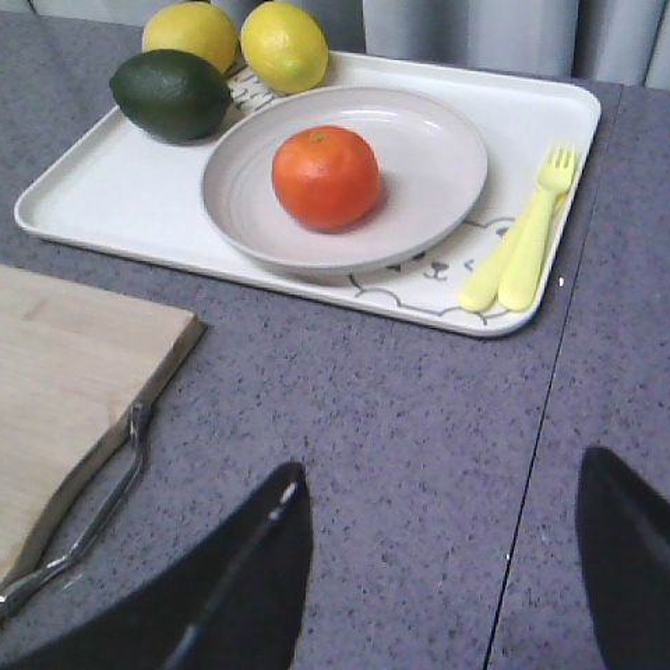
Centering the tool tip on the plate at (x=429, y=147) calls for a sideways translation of 1.3 cm left.
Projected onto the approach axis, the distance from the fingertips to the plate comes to 44.3 cm.
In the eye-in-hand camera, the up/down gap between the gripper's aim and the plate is 0.9 cm up.
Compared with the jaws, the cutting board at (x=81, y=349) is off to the left.
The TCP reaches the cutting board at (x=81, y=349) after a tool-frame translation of 20.9 cm left, 8.4 cm down and 26.5 cm forward.
